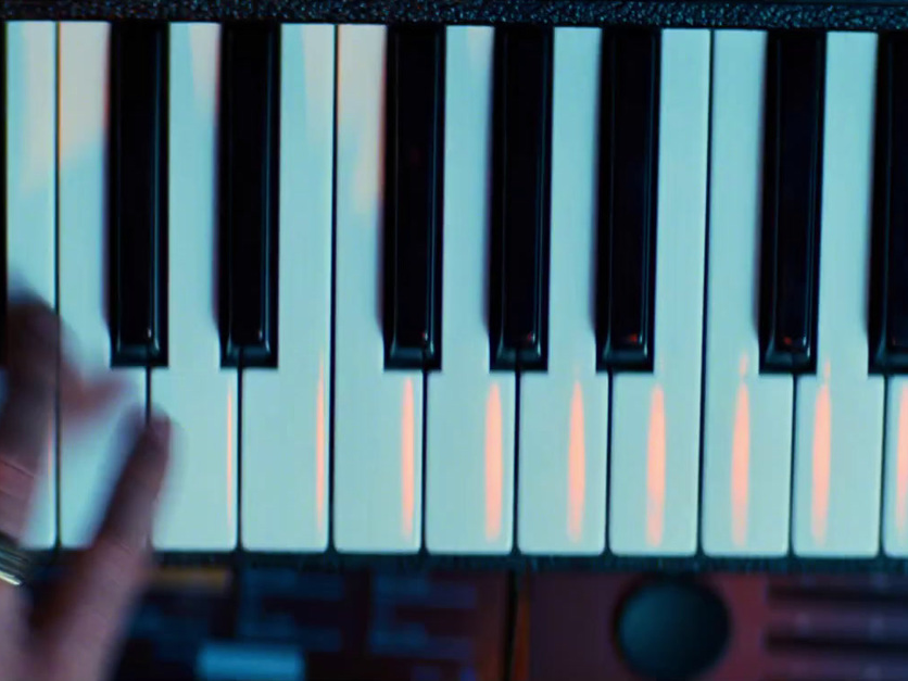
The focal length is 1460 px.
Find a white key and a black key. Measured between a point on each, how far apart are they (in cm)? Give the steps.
White key: at (679, 332), depth ≈ 37.5 cm
Black key: at (520, 200), depth ≈ 36.7 cm
Gap across the image ≈ 5.2 cm
Depth gap = 37.5 − 36.7 = 0.8 cm
Distance = √(gap across the image² + depth gap²) = √(5.2² + 0.8²) = 5.3 cm
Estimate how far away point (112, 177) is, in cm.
36.6
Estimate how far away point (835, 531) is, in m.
0.386
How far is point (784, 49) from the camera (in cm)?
37.0
